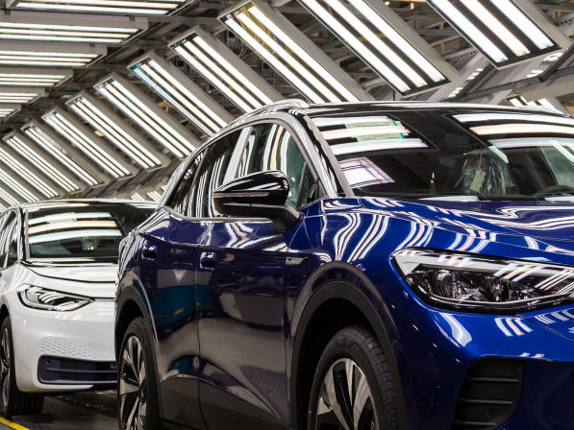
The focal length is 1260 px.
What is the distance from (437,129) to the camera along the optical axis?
504 centimetres

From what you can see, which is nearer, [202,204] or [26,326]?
[202,204]

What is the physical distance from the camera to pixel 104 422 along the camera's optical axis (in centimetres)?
947

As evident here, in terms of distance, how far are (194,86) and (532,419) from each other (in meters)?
19.3

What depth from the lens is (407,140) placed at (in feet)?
16.1

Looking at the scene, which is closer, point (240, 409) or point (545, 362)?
point (545, 362)

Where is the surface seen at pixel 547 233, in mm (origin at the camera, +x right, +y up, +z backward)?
(781, -57, -3728)

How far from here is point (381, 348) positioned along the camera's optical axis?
383 cm

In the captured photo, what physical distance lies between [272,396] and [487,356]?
56.8 inches

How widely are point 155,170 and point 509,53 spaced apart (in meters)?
14.6

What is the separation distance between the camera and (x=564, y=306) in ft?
11.5

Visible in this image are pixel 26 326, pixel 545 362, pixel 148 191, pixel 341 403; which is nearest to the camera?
pixel 545 362

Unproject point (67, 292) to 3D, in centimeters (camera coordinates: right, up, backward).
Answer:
(-156, -55, -911)

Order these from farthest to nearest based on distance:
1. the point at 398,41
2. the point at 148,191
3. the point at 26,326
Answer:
the point at 148,191
the point at 398,41
the point at 26,326

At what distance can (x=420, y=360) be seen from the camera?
358 centimetres

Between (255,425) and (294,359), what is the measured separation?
1.99 ft

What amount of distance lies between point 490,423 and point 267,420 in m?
1.48

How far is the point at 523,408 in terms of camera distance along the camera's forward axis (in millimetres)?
3433

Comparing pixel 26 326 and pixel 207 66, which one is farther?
pixel 207 66

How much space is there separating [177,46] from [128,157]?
8.43 meters

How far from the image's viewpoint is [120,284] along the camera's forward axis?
22.4 feet

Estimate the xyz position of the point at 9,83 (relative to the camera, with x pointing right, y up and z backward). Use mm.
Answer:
(-4972, 2375, -22906)

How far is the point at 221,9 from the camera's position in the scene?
781 inches
